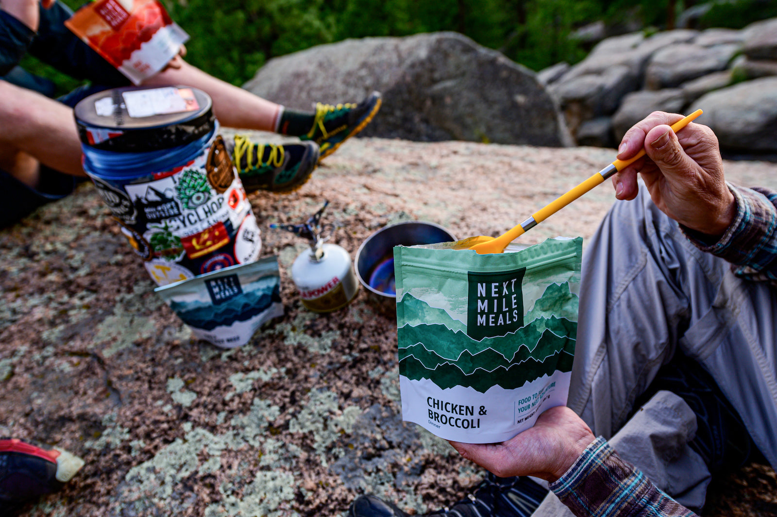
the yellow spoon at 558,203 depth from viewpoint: 45.4 centimeters.
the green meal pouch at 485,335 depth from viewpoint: 41.6 centimeters.
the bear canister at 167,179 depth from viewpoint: 61.5 centimeters.
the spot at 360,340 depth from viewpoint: 70.4 centimeters.
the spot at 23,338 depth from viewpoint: 76.1 centimeters.
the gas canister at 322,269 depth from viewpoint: 68.2 centimeters.
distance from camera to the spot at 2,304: 82.0 centimeters.
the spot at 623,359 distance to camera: 53.8 centimeters.
